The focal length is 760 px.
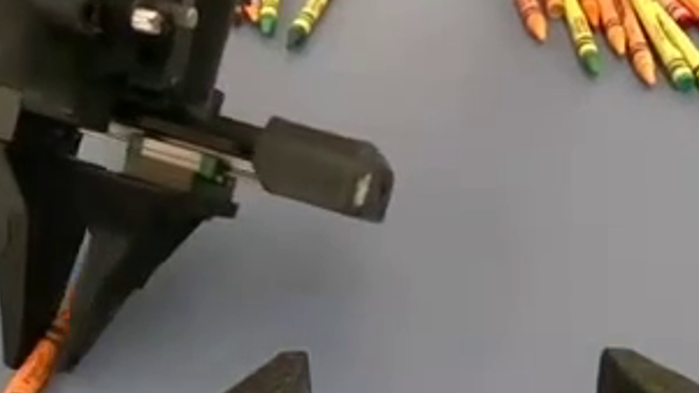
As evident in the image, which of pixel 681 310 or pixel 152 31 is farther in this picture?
pixel 681 310

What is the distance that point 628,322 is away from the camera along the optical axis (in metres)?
0.254

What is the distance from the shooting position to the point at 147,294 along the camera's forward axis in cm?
27.1

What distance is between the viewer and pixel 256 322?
260mm

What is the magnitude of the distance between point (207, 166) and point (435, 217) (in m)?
0.101

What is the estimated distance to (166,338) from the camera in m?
0.257

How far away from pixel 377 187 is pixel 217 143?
0.052 meters

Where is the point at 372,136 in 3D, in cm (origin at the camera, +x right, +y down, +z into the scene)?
(1.0, -2.5, 32.9)

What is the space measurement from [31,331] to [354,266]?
4.34 inches

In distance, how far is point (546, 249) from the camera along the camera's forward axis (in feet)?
0.915

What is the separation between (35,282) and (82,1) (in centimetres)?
9.2

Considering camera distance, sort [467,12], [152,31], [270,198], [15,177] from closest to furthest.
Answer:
[152,31] < [15,177] < [270,198] < [467,12]

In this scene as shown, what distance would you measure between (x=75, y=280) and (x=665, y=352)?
0.659 feet

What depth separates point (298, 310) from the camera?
26.3 centimetres

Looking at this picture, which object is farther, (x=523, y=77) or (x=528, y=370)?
(x=523, y=77)

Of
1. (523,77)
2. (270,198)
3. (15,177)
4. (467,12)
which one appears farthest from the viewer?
(467,12)

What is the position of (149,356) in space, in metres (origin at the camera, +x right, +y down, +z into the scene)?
(-0.066, 0.054, 0.251)

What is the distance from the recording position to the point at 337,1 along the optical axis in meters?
0.407

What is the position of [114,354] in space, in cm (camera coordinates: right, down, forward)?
(-7.8, 5.3, 25.3)

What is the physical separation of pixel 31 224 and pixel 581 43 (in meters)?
0.258

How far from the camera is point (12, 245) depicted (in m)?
0.234

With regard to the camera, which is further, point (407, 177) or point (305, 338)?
point (407, 177)

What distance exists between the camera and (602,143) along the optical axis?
1.054 ft
